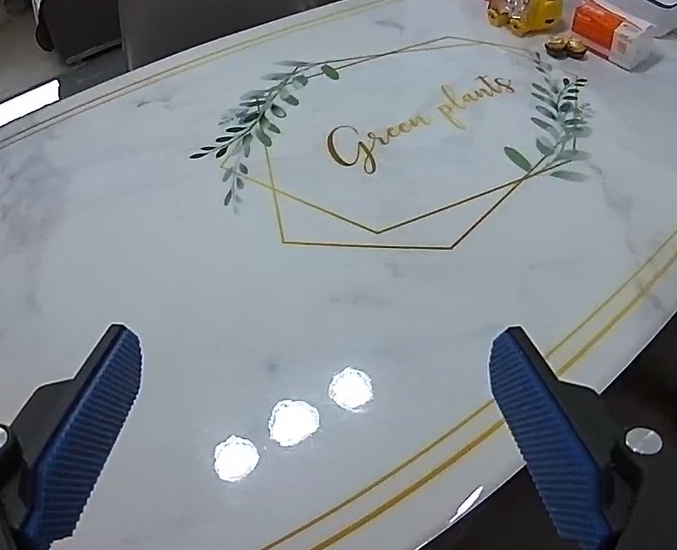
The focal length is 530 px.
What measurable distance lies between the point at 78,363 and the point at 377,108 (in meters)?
0.49

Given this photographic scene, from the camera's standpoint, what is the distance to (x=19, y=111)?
80.63 inches

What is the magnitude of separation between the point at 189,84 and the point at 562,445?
30.56 inches

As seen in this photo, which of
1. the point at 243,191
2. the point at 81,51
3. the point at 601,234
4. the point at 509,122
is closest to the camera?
the point at 601,234

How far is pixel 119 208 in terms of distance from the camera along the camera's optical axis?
0.58 meters

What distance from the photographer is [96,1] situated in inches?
83.07

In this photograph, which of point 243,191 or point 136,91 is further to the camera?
point 136,91

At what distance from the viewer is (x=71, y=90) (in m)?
2.13

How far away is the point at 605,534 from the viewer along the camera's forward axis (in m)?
0.07

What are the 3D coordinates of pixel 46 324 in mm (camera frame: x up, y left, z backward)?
(-59, 292, -477)

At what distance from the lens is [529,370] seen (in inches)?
4.50

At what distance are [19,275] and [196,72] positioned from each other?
0.43 meters

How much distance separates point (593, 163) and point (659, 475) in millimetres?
611

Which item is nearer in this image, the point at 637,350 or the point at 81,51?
the point at 637,350

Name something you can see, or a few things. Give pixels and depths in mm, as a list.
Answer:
- sweets (564, 48): 760 mm
- table (145, 245): 544 mm
- packet (613, 33): 722 mm

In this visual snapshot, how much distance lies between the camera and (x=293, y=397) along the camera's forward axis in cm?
43.4

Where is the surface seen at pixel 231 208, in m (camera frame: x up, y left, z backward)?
(0.072, 0.118, -0.575)

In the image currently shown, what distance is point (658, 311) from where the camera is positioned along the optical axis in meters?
0.46
